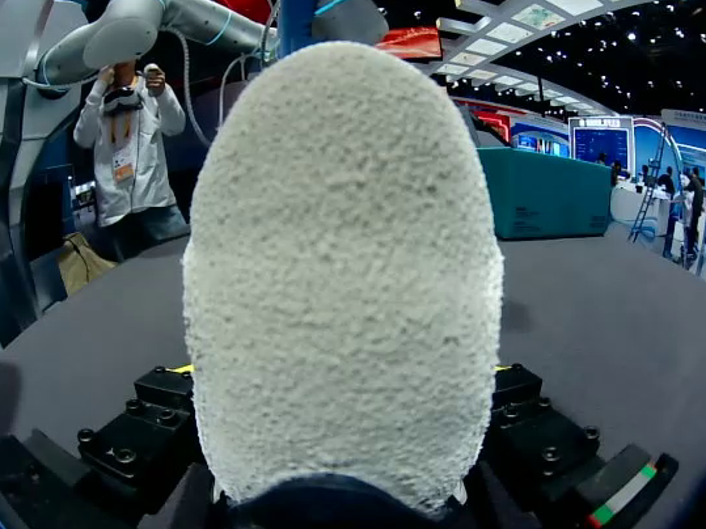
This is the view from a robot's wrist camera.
Query: Depth to the spot at (487, 341), please. Tell me briefly.
Result: 0.047 meters or so.
Query: Does the spot at (174, 345) fall at a range of less than 0.3 meters from the camera?
Result: Yes.
Query: Depth reading at the spot at (394, 271)? Tell me briefly.
Result: The camera is 0.045 meters from the spot at (394, 271).
